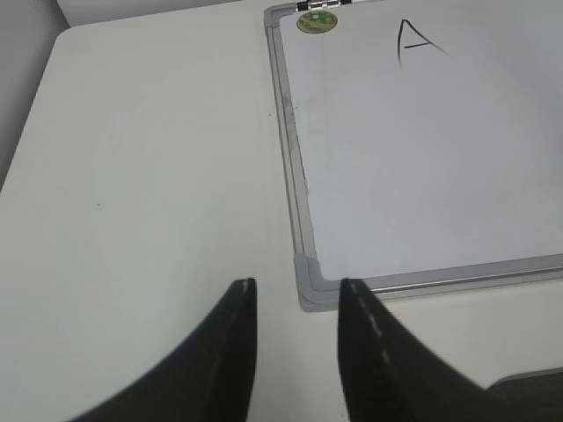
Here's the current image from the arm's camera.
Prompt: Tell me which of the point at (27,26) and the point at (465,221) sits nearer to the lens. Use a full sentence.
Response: Of the point at (27,26) and the point at (465,221), the camera is closer to the point at (465,221).

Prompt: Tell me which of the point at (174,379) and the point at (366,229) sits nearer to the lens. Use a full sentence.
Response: Of the point at (174,379) and the point at (366,229), the camera is closer to the point at (174,379).

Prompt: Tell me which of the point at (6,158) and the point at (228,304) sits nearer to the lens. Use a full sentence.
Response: Of the point at (6,158) and the point at (228,304), the camera is closer to the point at (228,304).

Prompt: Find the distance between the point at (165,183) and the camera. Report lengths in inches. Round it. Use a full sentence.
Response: In this image, the depth of the point at (165,183) is roughly 18 inches.

